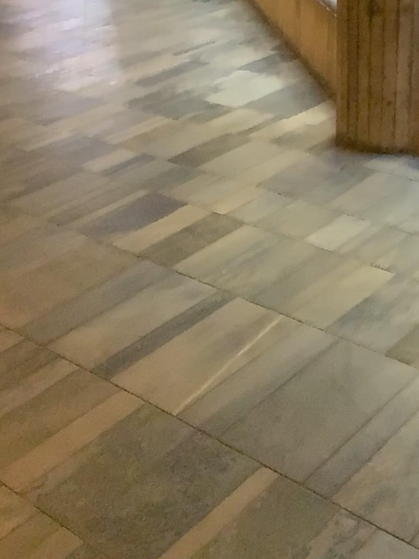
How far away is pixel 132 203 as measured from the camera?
12.6ft

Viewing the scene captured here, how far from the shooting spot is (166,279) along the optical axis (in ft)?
10.7

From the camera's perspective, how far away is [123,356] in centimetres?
285

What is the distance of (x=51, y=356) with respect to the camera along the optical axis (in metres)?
2.88

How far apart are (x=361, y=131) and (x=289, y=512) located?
232cm

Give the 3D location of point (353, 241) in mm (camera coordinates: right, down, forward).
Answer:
(547, -144, 3426)

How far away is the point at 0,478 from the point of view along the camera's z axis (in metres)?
2.40

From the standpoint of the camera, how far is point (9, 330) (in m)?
3.03

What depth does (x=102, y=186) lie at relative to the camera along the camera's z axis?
4024mm

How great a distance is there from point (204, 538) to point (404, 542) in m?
0.46

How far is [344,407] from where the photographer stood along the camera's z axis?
256 cm

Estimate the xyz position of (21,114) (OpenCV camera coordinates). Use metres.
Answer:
(-1.03, -0.90, 4.90)

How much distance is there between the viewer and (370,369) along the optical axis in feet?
8.90

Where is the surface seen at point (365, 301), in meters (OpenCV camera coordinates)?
(0.53, 0.07, 3.05)
